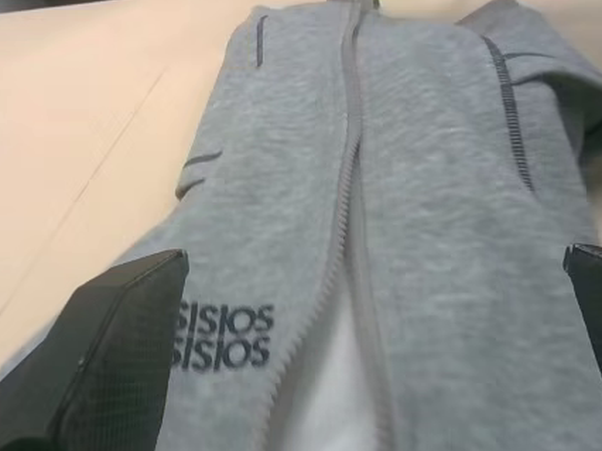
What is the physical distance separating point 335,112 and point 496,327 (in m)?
0.141

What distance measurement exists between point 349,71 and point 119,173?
183mm

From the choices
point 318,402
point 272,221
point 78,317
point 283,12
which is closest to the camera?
point 78,317

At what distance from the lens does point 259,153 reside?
0.266m

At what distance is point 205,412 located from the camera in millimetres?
166

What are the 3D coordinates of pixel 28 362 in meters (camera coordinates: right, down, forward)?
(-0.032, 0.016, 0.066)

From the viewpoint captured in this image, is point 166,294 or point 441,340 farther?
point 441,340

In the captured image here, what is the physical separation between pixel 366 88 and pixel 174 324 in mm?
220

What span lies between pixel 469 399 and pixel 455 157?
0.340 ft

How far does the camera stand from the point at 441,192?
0.210 meters

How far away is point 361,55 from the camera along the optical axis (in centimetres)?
32.3

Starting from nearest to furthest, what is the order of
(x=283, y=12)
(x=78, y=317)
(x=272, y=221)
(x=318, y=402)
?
(x=78, y=317), (x=318, y=402), (x=272, y=221), (x=283, y=12)

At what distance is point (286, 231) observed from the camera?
8.57 inches

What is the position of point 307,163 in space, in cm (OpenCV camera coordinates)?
(0.3, -2.8, 24.8)

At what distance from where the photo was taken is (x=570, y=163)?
0.235m

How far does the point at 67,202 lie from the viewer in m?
0.378

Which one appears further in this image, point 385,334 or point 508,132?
point 508,132

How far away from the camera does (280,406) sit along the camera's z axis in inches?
6.47

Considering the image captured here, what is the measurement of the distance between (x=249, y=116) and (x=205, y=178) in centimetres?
5.1

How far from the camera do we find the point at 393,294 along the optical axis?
0.183m

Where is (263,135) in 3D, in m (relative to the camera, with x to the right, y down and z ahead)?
(-0.019, -0.045, 0.280)

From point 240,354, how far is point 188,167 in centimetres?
15.0

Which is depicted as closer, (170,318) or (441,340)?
(170,318)
